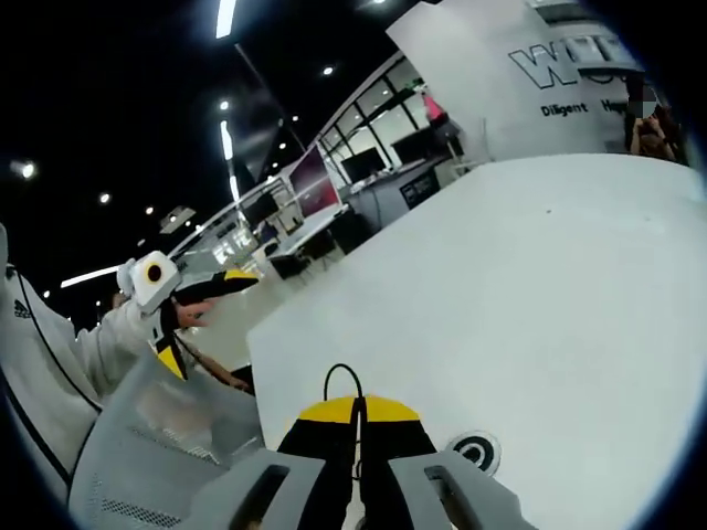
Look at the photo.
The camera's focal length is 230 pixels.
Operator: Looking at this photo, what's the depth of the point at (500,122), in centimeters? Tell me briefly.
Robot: Relative to the camera, the point at (500,122) sits at a depth of 143.4 cm.
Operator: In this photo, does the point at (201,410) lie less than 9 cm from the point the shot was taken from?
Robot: no
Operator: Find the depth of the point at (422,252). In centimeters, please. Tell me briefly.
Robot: Looking through the camera, the point at (422,252) is about 44.7 cm away.
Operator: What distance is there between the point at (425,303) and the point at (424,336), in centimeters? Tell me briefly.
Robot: Taking depth into account, the point at (425,303) and the point at (424,336) are 6.3 cm apart.
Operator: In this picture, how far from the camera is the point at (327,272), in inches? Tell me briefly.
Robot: The depth of the point at (327,272) is 25.0 in.
